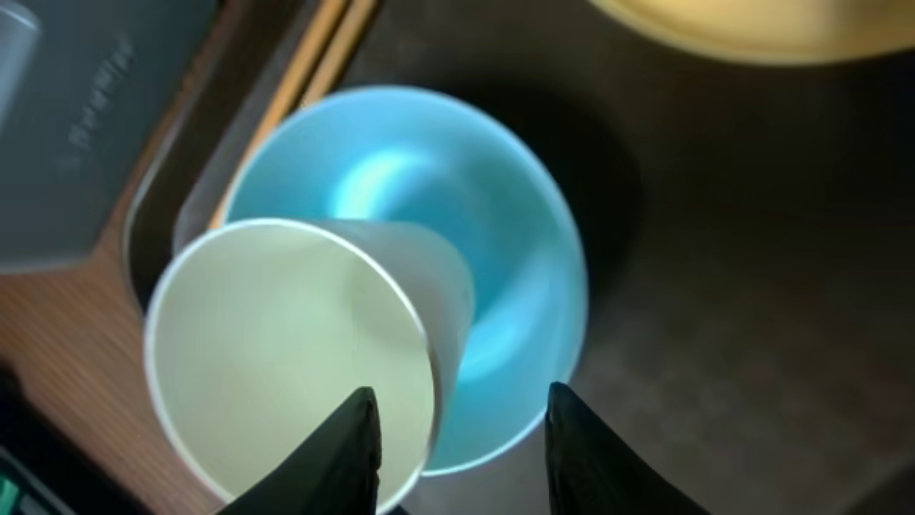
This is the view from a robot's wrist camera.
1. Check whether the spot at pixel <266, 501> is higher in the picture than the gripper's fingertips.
No
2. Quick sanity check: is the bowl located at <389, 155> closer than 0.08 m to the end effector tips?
No
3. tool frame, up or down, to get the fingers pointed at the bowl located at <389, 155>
Up
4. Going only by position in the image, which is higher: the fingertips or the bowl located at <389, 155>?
The bowl located at <389, 155>
